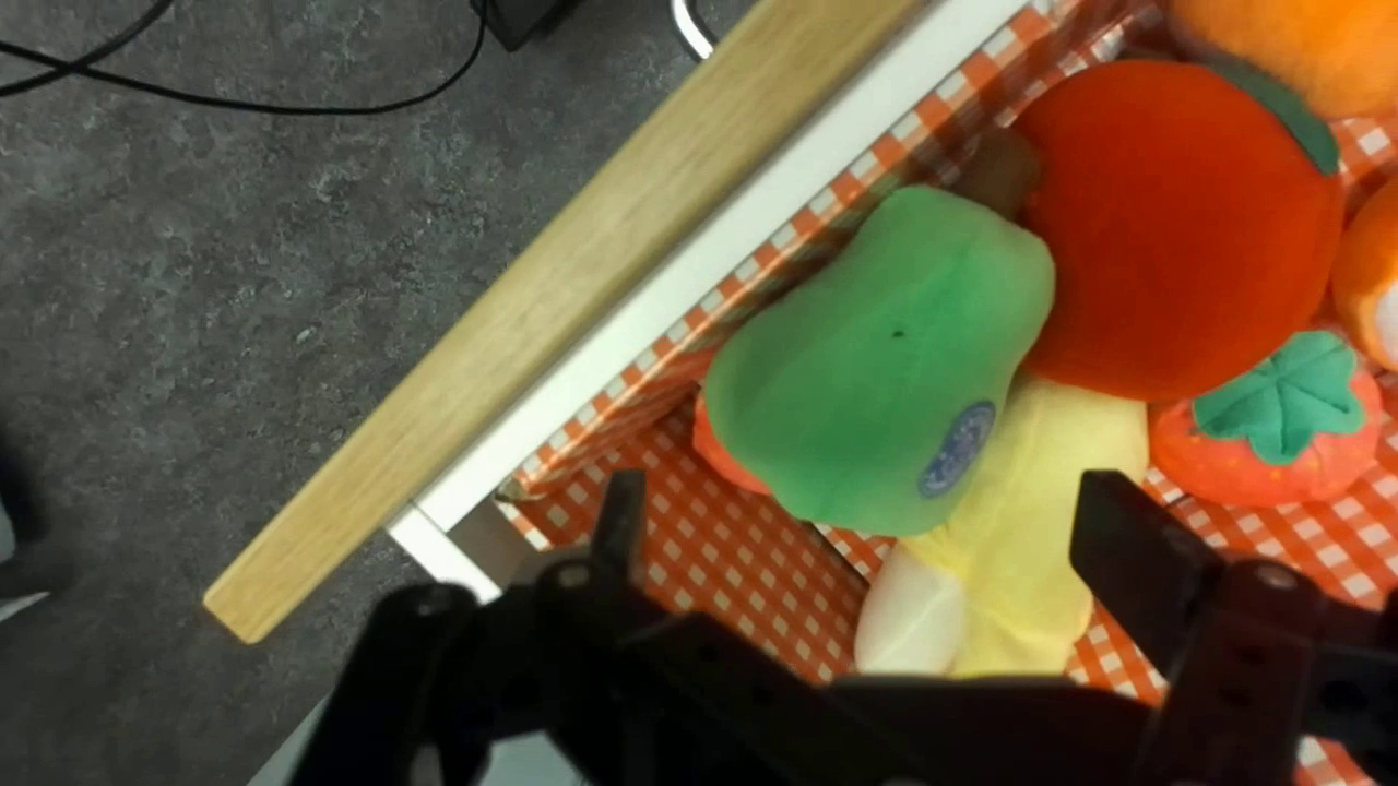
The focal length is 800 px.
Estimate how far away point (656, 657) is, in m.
0.091
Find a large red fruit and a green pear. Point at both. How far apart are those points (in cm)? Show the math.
Large red fruit: pixel (1181, 228), depth ≈ 16.9 cm
Green pear: pixel (875, 360), depth ≈ 16.6 cm
Difference in the image plane ≈ 7.1 cm
Depth difference = 16.9 - 16.6 = 0.3 cm
Distance = √(difference in the image plane² + depth difference²) = √(7.1² + 0.3²) = 7.1 cm
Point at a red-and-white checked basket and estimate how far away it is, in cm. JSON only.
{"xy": [748, 556], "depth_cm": 25.9}
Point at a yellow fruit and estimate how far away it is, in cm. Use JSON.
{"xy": [1028, 556], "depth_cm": 22.4}
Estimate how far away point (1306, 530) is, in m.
0.227
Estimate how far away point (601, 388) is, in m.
0.191
